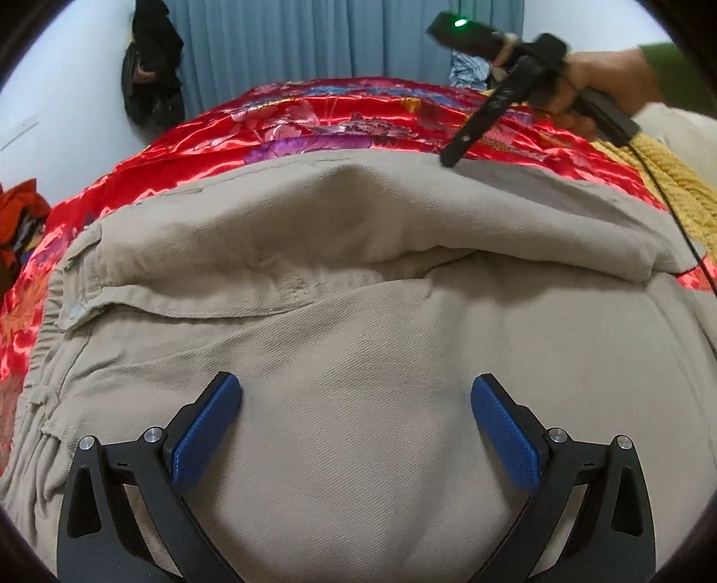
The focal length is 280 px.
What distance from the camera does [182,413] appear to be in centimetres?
7.0

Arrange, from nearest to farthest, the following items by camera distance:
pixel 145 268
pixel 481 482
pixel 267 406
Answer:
pixel 481 482 → pixel 267 406 → pixel 145 268

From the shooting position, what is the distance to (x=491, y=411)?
3.14 inches

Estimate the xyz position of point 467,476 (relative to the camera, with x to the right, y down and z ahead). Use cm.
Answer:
(3.8, 6.1, 7.4)

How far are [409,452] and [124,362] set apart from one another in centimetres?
12.1

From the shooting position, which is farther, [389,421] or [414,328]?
[414,328]

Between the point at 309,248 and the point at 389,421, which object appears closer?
the point at 389,421

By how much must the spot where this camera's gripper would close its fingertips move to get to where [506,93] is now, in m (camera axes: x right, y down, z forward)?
(0.120, -0.196, 0.019)

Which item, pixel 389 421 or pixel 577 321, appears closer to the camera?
pixel 389 421

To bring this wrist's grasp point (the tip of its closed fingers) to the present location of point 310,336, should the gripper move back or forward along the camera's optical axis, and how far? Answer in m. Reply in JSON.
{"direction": "back", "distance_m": 0.024}

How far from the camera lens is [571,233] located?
123 mm

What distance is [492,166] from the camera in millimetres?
242

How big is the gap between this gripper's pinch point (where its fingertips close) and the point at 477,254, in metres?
0.091

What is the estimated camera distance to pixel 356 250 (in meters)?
0.130

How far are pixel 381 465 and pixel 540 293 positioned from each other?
11.8cm

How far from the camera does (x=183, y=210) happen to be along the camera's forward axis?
12.7 cm

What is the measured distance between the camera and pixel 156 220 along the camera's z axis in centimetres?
12.2

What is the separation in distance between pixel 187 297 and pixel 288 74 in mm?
2383

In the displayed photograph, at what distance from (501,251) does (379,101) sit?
35.5 centimetres

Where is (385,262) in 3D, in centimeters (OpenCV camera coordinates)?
(1.5, -1.7, 13.5)

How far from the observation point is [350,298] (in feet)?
0.375

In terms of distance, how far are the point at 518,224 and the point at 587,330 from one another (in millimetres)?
69

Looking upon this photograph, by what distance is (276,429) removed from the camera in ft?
0.283

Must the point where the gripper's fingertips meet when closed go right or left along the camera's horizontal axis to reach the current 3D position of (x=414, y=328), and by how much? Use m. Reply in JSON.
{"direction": "right", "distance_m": 0.024}

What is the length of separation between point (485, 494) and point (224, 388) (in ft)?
0.320

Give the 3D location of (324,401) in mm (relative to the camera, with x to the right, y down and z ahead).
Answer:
(-11, 36, 91)

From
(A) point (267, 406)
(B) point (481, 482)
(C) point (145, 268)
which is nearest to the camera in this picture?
(B) point (481, 482)
